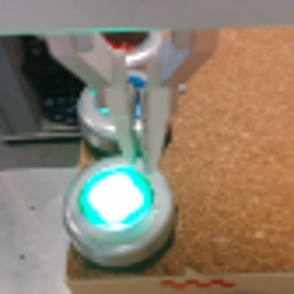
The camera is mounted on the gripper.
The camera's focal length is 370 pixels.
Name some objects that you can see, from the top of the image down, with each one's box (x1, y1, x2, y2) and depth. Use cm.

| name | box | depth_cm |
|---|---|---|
| round silver light | [77, 70, 147, 147] | 25.6 |
| round silver light | [63, 158, 175, 266] | 21.6 |

